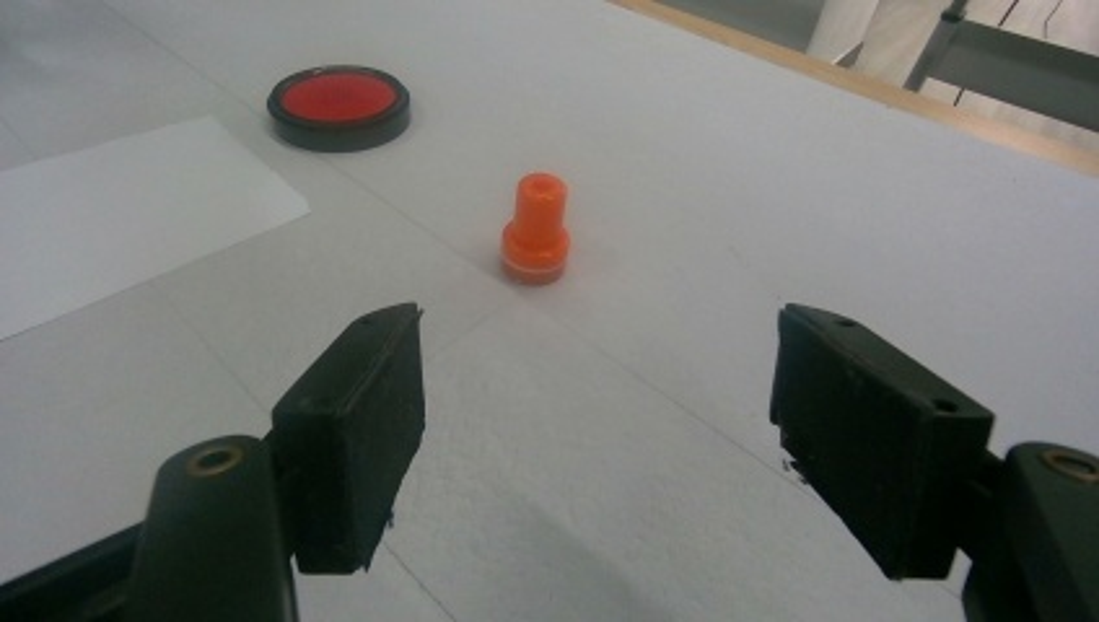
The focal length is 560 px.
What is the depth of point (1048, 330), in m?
0.224
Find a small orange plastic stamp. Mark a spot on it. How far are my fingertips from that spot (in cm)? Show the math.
Where the fingertips would meet: pixel (592, 353), depth ≈ 11.2 cm
Small orange plastic stamp: pixel (537, 229), depth ≈ 20.1 cm
Ahead = object depth - fingertip depth = 20.1 - 11.2 = 8.9 cm
Right of the fingertips ≈ -1.2 cm
Down from the fingertips ≈ -3.8 cm
Straight-line distance = √(ahead² + right² + down²) = √(8.9² + (-1.2)² + (-3.8)²) = 9.8 cm
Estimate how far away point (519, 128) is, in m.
0.298
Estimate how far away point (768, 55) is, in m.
0.453
